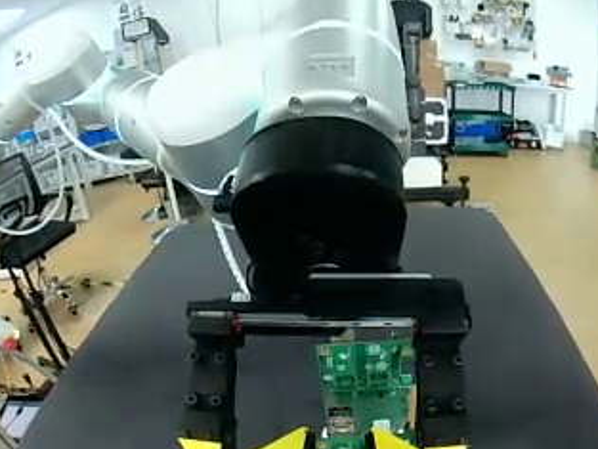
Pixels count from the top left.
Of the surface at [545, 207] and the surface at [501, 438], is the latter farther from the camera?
No.
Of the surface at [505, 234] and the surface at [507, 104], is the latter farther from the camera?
Yes.
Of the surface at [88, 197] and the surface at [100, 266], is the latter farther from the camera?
No.
